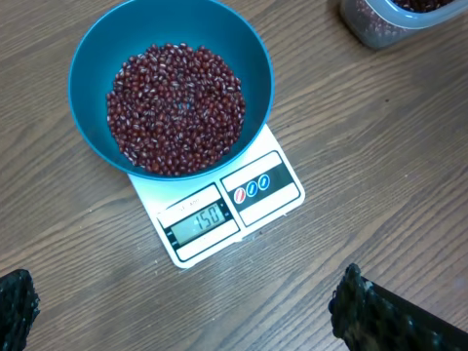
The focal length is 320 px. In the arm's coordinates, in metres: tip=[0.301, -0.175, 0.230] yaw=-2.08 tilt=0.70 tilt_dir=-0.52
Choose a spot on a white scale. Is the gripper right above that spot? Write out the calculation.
White scale: at (210, 209)
Where the gripper would land: (186, 264)
Offset right in the image ≈ 0.023 m
Offset up in the image ≈ 0.054 m
Image right, in the arm's axes = (cos(yaw), sin(yaw)) = (cos(-2.08), sin(-2.08)) = (-0.487, -0.873)
Image up, in the arm's axes = (-sin(yaw), cos(yaw)) = (0.873, -0.487)
Move = offset right × image right + offset up × image up = 0.023 × (-0.487, -0.873) + 0.054 × (0.873, -0.487) = (0.036, -0.046) m
New position = tip + move = (0.301, -0.175) + (0.036, -0.046) = (0.337, -0.221) m
Distance to move = √(0.036² + (-0.046)²) = 0.058 m
Lined up (within 0.02 m)? 0.058 ≥ 0.02, so no
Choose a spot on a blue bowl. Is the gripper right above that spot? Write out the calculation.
Blue bowl: at (196, 22)
Where the gripper would land: (186, 264)
Offset right in the image ≈ 0.006 m
Offset up in the image ≈ 0.223 m
Image right, in the arm's axes = (cos(yaw), sin(yaw)) = (cos(-2.08), sin(-2.08)) = (-0.487, -0.873)
Image up, in the arm's axes = (-sin(yaw), cos(yaw)) = (0.873, -0.487)
Move = offset right × image right + offset up × image up = 0.006 × (-0.487, -0.873) + 0.223 × (0.873, -0.487) = (0.192, -0.114) m
New position = tip + move = (0.301, -0.175) + (0.192, -0.114) = (0.493, -0.289) m
Distance to move = √(0.192² + (-0.114)²) = 0.223 m
Lined up (within 0.02 m)? 0.223 ≥ 0.02, so no
